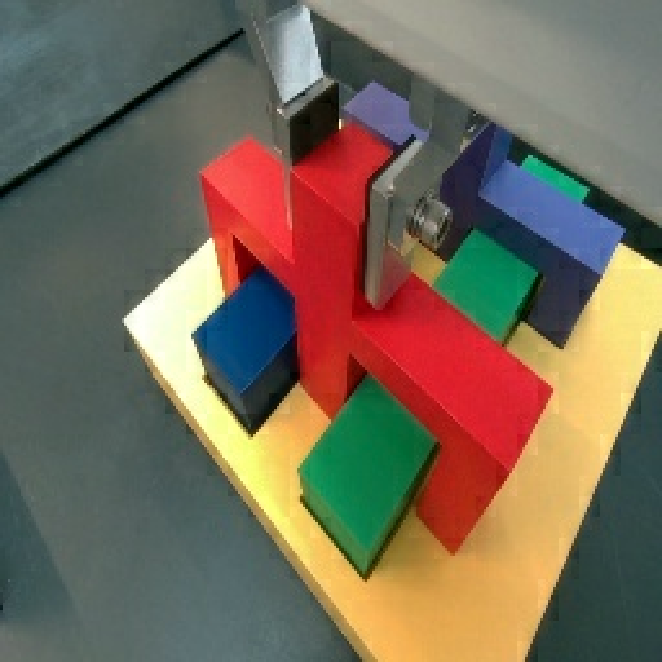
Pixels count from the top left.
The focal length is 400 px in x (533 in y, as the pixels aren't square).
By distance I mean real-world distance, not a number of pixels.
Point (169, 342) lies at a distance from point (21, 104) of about 11.6 inches.
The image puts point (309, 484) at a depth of 6.3 inches.
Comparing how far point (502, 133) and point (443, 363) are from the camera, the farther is point (502, 133).
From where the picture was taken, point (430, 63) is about 2.7 inches away.
